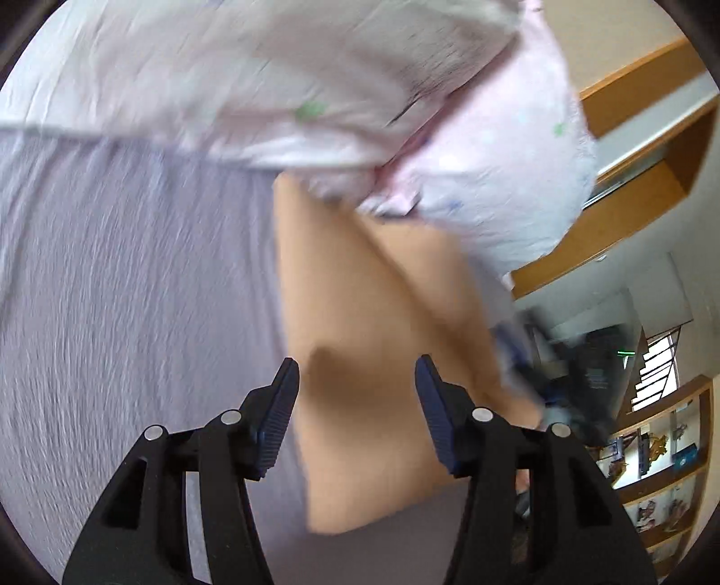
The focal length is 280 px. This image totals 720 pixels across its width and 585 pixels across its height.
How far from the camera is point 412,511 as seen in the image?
0.593 ft

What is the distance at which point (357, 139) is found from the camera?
0.717ft

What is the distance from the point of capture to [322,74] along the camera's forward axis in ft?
0.49

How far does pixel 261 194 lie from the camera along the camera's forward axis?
0.20 m

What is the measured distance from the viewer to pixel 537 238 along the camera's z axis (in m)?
0.43

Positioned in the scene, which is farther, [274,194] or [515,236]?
[515,236]

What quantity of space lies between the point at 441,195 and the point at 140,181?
325mm

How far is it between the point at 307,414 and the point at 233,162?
0.20m

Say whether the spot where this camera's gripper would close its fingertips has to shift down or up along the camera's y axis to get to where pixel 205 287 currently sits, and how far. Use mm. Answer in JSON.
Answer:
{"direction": "up", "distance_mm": 37}

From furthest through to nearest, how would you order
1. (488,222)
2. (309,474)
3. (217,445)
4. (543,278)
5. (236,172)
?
(543,278), (488,222), (236,172), (309,474), (217,445)

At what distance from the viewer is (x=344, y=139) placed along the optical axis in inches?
8.35

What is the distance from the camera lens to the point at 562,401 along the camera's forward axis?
0.20 metres

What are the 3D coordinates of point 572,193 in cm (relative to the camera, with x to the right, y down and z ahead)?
(37.2, -17.1, 35.3)

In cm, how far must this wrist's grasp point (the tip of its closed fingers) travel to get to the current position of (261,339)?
6.7

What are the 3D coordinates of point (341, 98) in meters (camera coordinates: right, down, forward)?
(-0.013, -0.149, 0.176)

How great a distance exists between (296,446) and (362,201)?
0.775ft

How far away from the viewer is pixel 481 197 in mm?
338

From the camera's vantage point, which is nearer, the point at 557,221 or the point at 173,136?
the point at 173,136

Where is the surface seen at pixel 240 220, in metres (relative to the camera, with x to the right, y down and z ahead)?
(-0.084, -0.051, 0.183)

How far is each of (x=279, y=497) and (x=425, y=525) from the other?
0.505 feet

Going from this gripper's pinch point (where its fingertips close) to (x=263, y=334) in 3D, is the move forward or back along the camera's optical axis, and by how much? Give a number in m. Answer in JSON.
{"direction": "forward", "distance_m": 0.034}

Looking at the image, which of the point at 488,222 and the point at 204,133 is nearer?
the point at 204,133

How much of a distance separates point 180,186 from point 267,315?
0.11 metres

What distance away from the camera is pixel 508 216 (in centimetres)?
37.3

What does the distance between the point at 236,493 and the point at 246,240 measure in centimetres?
16.5

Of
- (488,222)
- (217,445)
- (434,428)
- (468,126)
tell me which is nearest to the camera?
(217,445)

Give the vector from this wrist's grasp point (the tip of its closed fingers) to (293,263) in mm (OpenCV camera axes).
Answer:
(-44, -54, 57)
